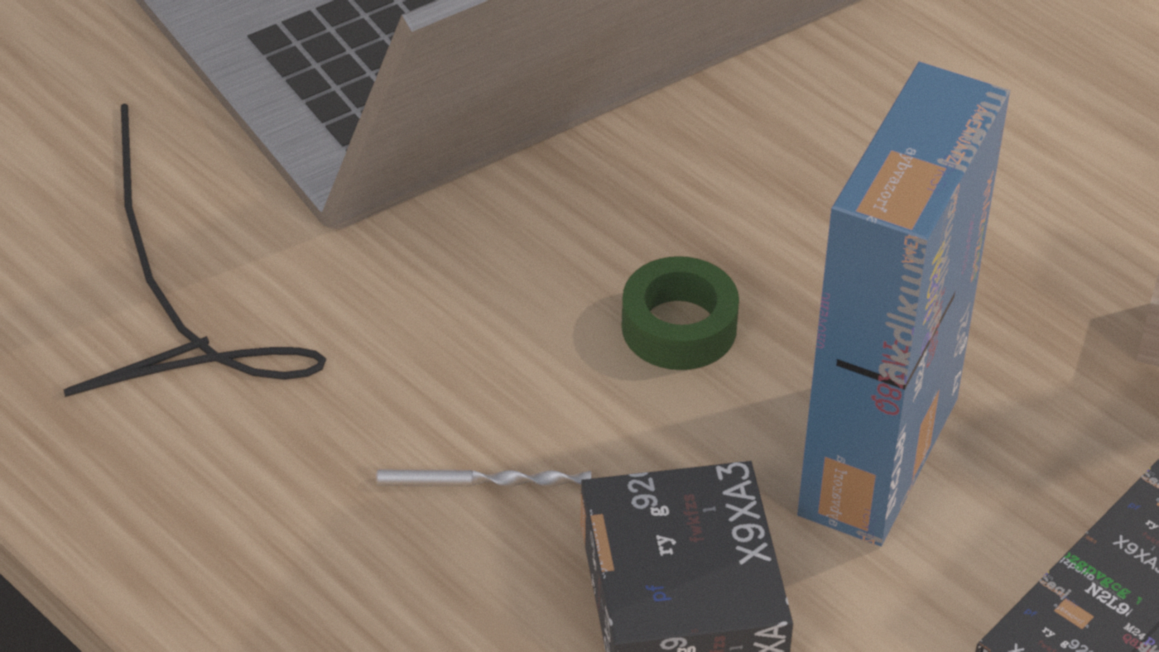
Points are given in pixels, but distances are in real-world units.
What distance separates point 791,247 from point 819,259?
1.4 centimetres

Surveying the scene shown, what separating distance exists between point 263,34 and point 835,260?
0.405 metres

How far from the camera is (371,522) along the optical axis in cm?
113.1

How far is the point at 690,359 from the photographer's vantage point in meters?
1.186

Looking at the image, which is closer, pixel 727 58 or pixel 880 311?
pixel 880 311

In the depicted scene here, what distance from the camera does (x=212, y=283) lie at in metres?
1.224

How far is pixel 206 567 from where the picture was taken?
1.115 m

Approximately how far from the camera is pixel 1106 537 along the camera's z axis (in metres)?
1.094

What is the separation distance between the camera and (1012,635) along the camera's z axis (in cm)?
106.1

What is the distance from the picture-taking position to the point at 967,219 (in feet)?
3.464

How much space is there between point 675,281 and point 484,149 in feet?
0.378

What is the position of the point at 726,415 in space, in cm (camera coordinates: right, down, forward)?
(6.3, 3.9, 117.4)

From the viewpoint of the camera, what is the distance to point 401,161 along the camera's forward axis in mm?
1206

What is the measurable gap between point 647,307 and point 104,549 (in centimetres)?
26.2

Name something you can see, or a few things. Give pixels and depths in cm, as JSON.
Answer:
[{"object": "box", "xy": [899, 299], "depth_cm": 102.1}]

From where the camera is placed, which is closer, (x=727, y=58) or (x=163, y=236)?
(x=163, y=236)

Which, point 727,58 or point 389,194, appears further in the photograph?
point 727,58

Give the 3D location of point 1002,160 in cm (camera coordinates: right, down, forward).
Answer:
(19.9, -7.8, 128.4)
